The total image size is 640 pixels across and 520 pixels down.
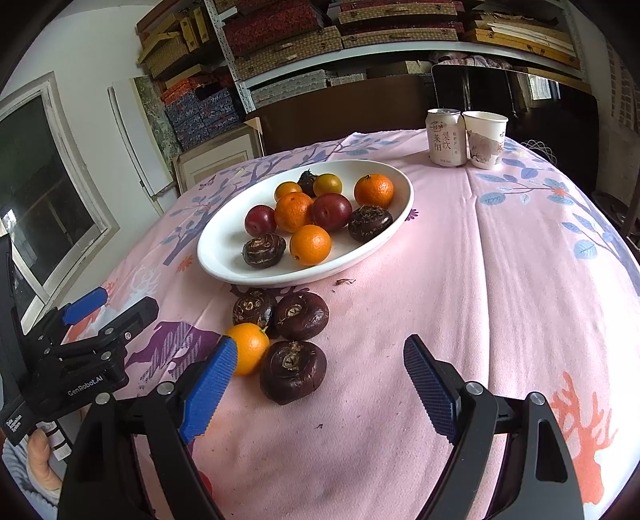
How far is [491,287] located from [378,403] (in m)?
0.122

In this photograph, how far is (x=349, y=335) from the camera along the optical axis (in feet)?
0.568

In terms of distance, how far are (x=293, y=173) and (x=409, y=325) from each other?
0.975 feet

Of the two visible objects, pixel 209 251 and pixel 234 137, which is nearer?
pixel 209 251

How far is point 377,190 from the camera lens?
24.2 cm

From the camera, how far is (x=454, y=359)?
0.438 feet

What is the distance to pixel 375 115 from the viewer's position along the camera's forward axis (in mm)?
929

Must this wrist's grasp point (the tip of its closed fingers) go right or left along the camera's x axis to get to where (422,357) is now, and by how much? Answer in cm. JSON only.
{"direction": "right", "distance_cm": 4.1}

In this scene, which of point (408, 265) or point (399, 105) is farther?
point (399, 105)

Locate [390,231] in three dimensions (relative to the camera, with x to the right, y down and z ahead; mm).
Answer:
(54, -32, 188)

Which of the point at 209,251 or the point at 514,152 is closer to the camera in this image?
the point at 209,251

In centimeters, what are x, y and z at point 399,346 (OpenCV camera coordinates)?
(5.3, 4.9, 15.5)

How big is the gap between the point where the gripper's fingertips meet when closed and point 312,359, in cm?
2.5

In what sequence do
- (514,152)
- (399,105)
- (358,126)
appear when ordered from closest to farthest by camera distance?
(514,152), (399,105), (358,126)

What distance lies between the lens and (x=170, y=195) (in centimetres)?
131.5

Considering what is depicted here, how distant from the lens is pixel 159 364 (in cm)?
19.5

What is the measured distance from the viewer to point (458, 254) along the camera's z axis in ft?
0.639

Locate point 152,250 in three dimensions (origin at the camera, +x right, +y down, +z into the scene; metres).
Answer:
(-0.324, -0.043, 0.391)

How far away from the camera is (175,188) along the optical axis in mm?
1349

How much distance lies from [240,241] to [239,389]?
187 millimetres

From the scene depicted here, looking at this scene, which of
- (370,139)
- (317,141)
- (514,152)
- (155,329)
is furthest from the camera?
(317,141)

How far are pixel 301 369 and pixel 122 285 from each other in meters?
0.385

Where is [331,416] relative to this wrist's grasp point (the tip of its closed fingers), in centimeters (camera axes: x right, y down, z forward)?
(0.5, 5.1, 0.4)

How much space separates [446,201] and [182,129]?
1.651 meters

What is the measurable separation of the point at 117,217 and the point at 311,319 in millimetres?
1420

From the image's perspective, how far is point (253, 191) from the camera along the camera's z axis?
0.352 metres

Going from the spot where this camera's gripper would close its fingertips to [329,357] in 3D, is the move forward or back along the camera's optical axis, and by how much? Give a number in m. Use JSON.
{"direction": "forward", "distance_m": 0.035}
